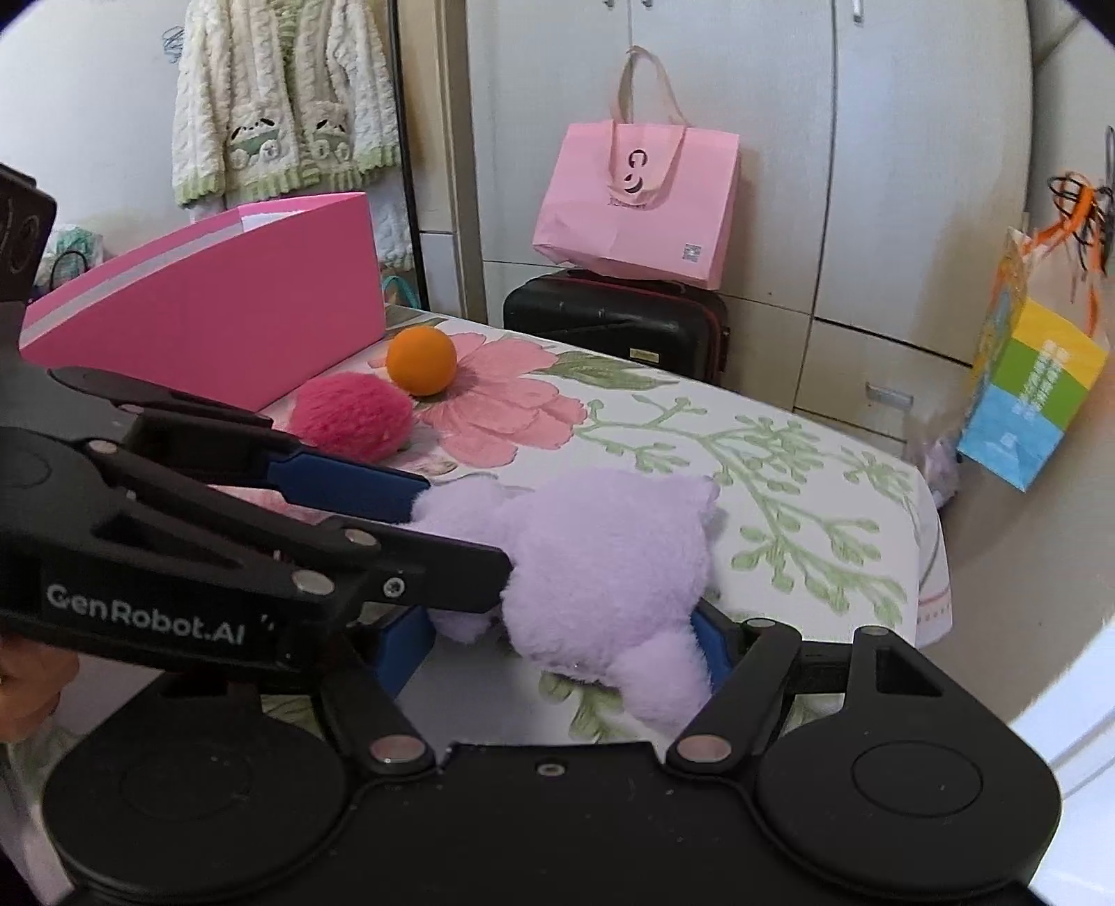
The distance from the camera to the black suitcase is 28.6 in.
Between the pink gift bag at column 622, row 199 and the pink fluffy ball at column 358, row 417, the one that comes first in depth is the pink fluffy ball.
